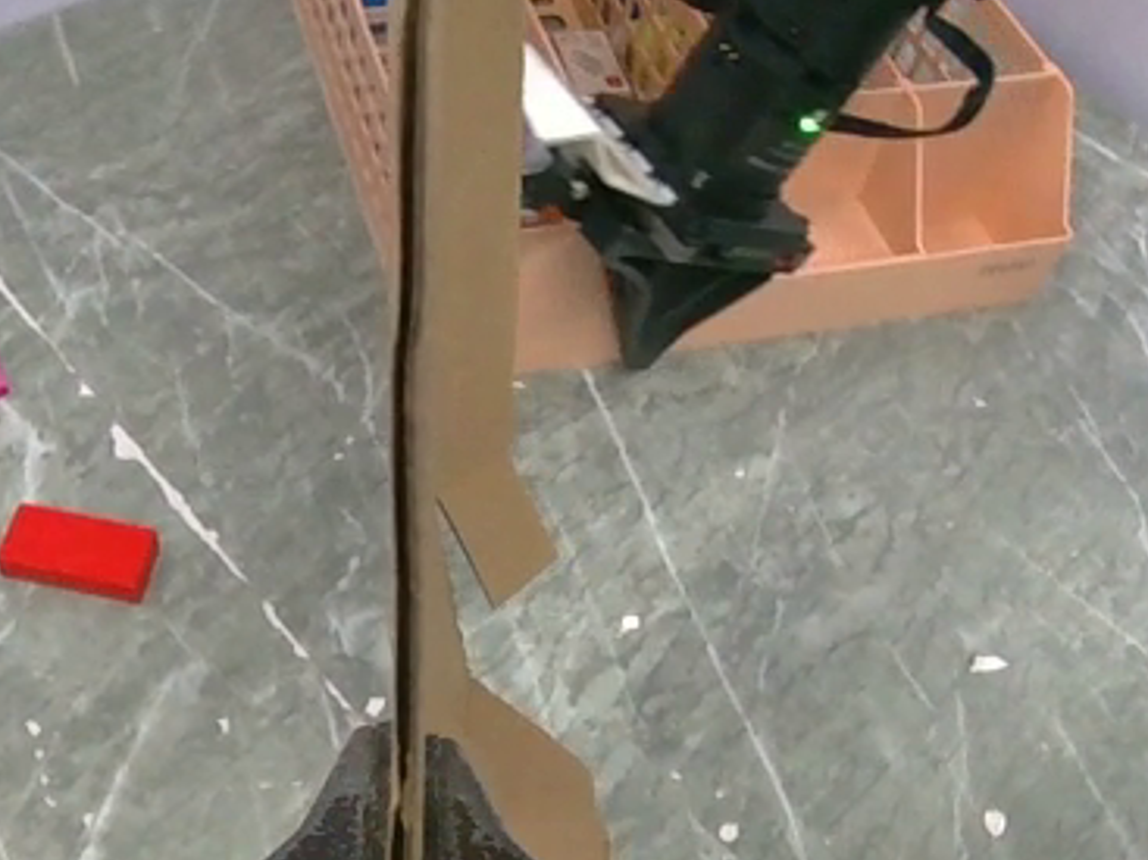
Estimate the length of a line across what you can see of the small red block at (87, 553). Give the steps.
Real span ≈ 6.0 cm
Edge pixels: (4, 536), (151, 567)
Span in the image = √((151 - 4)² + (567 - 536)²) = 150 px
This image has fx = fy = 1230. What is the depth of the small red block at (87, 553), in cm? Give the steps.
Distance = focal length × real span / span in the image = 1230 × 6.0 / 150 = 49.2 cm
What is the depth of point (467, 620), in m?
0.50
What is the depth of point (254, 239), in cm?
60.1
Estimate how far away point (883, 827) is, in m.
0.47
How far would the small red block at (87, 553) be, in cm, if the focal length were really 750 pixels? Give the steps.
Distance = focal length × real span / span in the image = 750 × 6.0 / 150 = 30.0 cm
